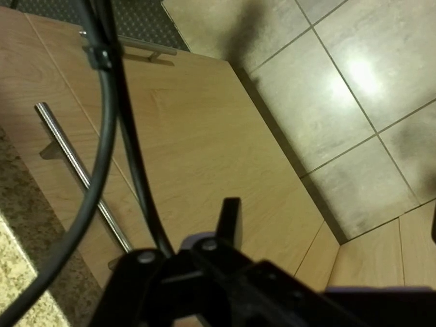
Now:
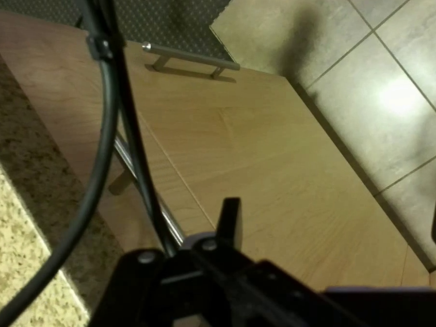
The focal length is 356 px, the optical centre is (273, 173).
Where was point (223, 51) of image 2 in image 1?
[173, 28]
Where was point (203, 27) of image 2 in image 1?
[155, 3]
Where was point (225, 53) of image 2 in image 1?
[175, 31]
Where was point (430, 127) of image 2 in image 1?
[354, 119]
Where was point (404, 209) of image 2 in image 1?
[327, 190]
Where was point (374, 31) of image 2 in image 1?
[313, 27]
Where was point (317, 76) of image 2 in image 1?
[260, 63]
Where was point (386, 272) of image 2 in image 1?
[294, 240]
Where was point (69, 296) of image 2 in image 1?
[2, 228]
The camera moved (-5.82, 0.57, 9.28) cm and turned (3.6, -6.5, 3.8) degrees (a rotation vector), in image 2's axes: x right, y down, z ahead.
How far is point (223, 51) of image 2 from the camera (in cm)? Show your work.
In image 1: (173, 28)
Lens distortion: small
With the camera's turn undone = (173, 28) rotated by (-3.6, 6.5, -3.8) degrees = (209, 62)
Disparity in x = 209 - 223 = -14 px
Pixels from centre = 209 - 273 = -64 px
Depth = (focal length × move right - pixels from centre × move ahead) / disparity = (356 × (-5.82) - (-64) × 9.28) / (-14) = (-2071.92 - (-593.92)) / (-14) = -1478 / (-14) = 105.6 cm
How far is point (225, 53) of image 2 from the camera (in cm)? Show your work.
In image 1: (175, 31)
Lens distortion: small
With the camera's turn undone = (175, 31) rotated by (-3.6, 6.5, -3.8) degrees = (211, 65)
Disparity in x = 211 - 225 = -14 px
Pixels from centre = 211 - 273 = -62 px
Depth = (focal length × move right - pixels from centre × move ahead) / disparity = (356 × (-5.82) - (-62) × 9.28) / (-14) = (-2071.92 - (-575.36)) / (-14) = -1496.56 / (-14) = 106.9 cm
